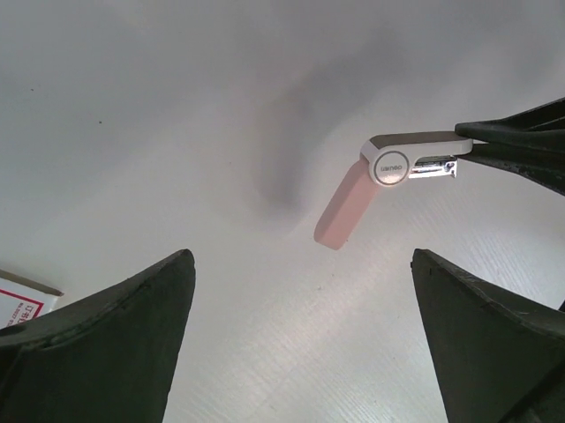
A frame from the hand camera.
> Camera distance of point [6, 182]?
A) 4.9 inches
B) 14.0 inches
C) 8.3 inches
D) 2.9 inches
C
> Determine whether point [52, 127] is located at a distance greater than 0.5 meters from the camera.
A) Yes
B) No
B
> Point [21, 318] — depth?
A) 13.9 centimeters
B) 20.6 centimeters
B
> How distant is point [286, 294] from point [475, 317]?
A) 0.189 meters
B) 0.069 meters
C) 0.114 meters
A
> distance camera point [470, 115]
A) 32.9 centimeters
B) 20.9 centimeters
A
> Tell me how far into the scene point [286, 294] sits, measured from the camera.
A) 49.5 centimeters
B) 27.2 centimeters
B
